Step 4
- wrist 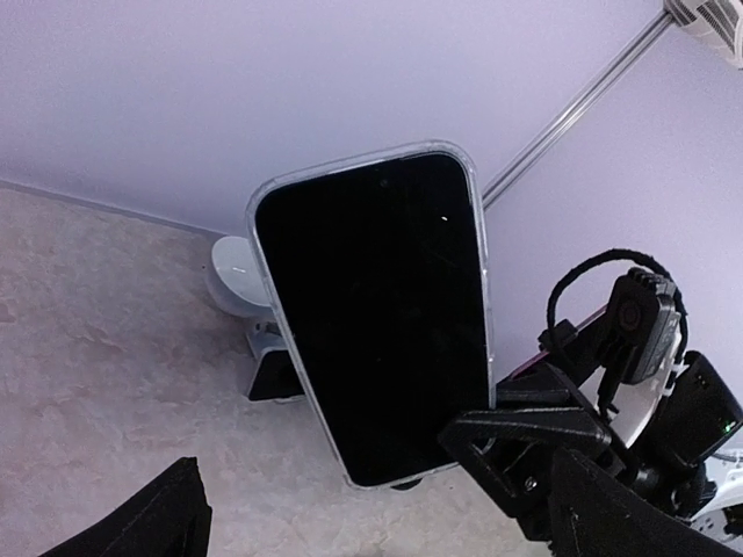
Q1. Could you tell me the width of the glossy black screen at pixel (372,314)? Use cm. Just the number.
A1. 7.5

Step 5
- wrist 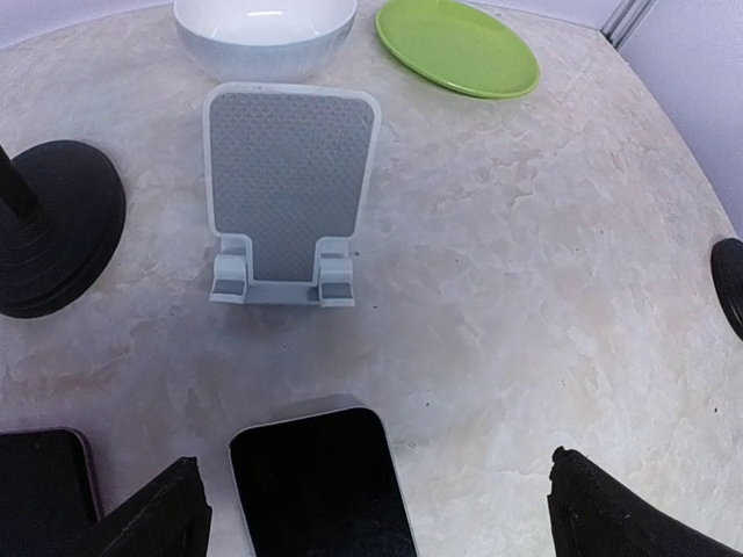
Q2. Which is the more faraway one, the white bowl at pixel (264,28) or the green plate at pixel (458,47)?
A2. green plate

